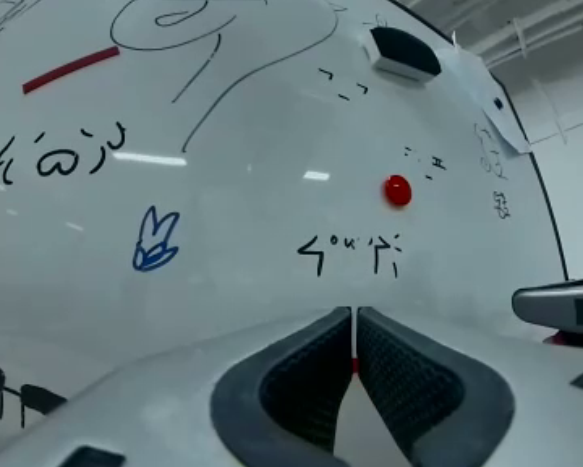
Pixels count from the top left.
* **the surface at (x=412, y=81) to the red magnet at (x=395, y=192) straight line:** 8 inches
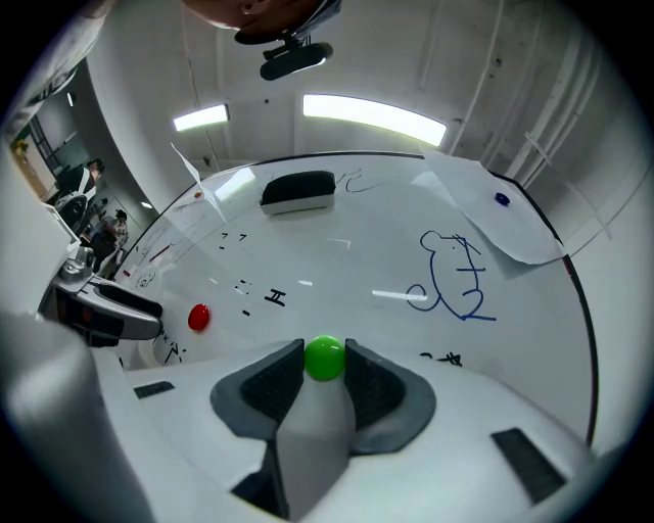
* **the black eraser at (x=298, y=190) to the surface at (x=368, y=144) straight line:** 80 inches
